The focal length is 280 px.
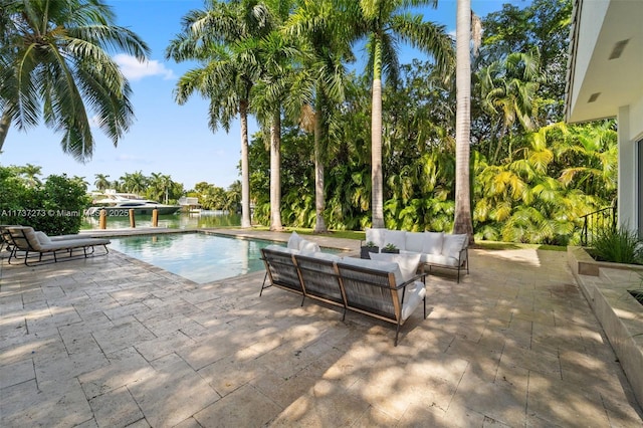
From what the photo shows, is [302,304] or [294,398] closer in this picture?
[294,398]

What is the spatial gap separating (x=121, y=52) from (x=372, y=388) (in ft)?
42.9

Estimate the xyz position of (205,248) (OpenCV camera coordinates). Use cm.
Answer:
(-434, 130, 1066)

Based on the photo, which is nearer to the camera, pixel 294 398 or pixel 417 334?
pixel 294 398

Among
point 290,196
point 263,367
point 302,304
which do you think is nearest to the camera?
point 263,367

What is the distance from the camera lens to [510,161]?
12125 millimetres

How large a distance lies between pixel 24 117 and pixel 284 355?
10.7 metres

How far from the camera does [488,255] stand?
824 cm

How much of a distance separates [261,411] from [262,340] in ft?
3.63

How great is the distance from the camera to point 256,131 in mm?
20922

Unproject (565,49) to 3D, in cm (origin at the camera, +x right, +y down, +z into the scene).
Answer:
(1235, -833, 1445)

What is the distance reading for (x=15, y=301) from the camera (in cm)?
431

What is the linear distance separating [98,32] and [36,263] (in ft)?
25.5

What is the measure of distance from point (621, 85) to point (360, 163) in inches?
410

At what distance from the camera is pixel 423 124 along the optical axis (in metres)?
13.4

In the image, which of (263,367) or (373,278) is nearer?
(263,367)

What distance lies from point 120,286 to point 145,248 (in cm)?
599

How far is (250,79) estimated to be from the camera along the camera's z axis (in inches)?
595

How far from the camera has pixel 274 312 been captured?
3.96 meters

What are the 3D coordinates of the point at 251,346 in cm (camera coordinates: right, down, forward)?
(-74, 139, 301)

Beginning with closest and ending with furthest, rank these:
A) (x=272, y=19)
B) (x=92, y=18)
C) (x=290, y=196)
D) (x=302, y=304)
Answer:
(x=302, y=304) < (x=92, y=18) < (x=272, y=19) < (x=290, y=196)

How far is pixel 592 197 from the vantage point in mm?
10461

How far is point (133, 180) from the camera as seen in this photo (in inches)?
2707
